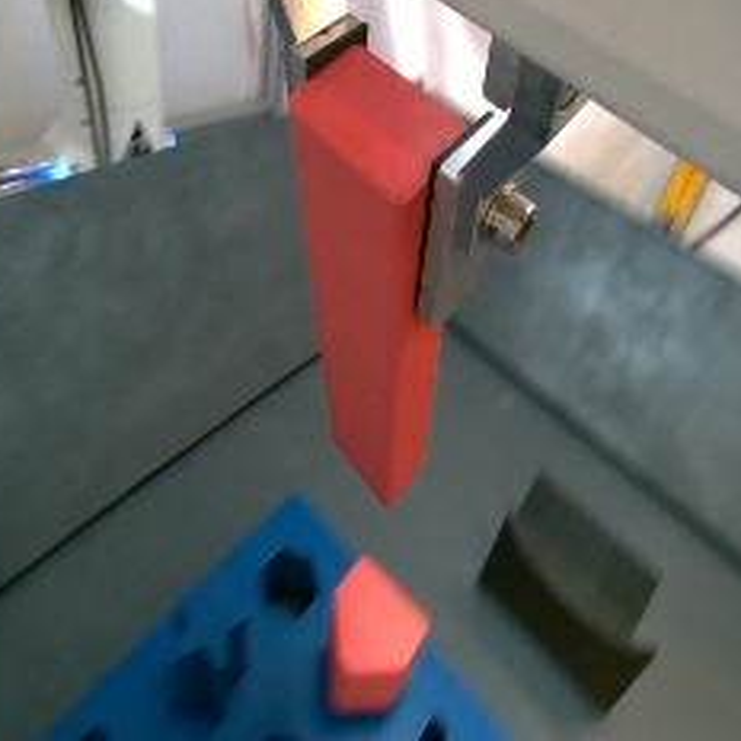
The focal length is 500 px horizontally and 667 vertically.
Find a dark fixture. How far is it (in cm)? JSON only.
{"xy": [576, 579], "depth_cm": 45.5}
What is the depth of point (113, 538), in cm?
41.1
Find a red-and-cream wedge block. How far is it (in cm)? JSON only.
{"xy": [368, 637], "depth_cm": 29.2}
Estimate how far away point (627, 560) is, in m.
0.45
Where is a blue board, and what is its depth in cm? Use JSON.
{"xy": [228, 630], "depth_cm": 28.1}
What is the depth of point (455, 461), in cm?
52.7
